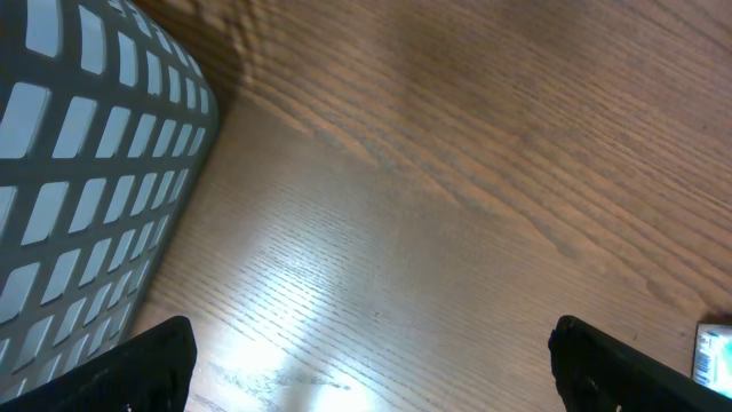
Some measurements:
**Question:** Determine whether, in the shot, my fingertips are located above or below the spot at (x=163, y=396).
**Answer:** Above.

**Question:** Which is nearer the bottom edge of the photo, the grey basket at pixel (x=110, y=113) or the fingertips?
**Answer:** The fingertips.

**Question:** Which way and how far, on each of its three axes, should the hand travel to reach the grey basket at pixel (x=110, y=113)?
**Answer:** Left 10.8 centimeters, up 3.9 centimeters and forward 8.4 centimeters.

